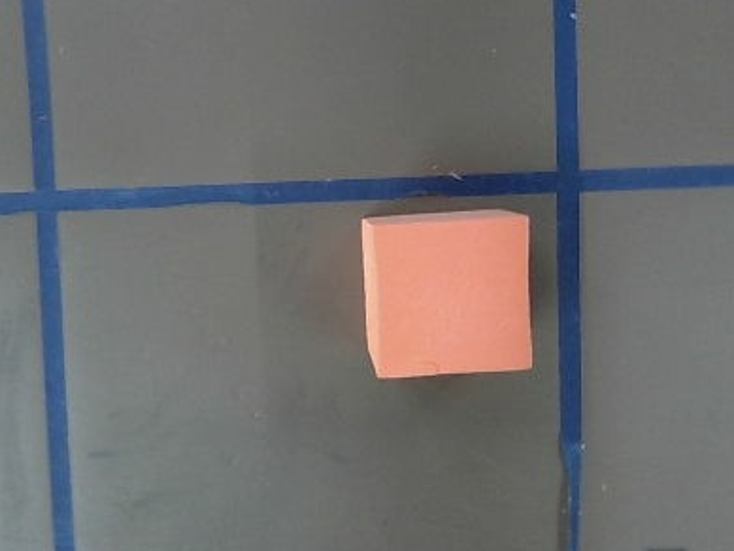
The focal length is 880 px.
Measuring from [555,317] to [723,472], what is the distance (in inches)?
4.23

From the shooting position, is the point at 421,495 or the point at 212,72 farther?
the point at 421,495

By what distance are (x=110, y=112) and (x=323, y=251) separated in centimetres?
11.4

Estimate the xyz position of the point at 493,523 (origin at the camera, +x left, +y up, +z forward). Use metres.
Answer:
(-0.059, -0.116, 0.417)

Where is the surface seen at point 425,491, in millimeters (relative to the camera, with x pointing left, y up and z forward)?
(-27, -101, 414)

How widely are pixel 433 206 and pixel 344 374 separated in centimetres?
8.7

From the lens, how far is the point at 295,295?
1.309 feet

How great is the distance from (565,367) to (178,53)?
22.5cm

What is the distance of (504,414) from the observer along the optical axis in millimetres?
411

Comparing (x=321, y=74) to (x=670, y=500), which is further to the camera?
(x=670, y=500)

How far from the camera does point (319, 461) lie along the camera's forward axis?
409 mm

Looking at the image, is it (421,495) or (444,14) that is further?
(421,495)

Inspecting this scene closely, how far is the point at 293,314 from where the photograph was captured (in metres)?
0.40

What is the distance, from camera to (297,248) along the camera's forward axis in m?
0.40

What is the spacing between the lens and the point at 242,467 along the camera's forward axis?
0.41 meters

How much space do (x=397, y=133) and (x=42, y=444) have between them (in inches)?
8.61

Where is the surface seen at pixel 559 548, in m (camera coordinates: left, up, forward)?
(-0.090, -0.128, 0.420)

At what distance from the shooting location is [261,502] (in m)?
0.41

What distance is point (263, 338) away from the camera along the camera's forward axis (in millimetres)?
401

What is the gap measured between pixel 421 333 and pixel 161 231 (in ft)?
0.43

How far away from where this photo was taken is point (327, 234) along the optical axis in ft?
1.30
